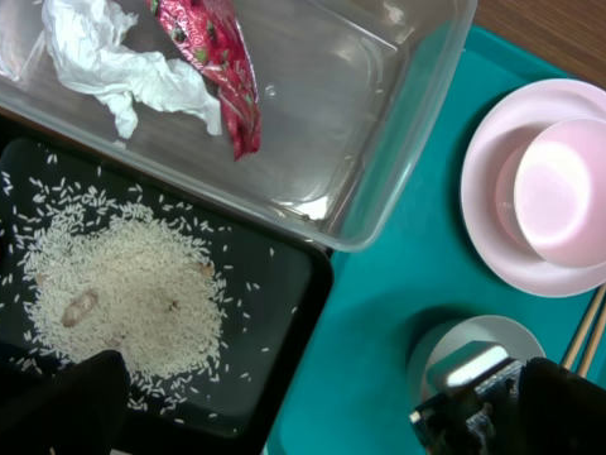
Is the tool tip left of the pale-pink plate at (556, 100)? (Y/N) -> Y.
How much do I need to move up or down, in my own frame, to center the gripper on the pale-pink plate at (556, 100)? Measure in inches. Positive means up. -> +0.7
How long is a straight line from the fingertips to the pink bowl at (581, 200)? Measure in inches. -> 14.2
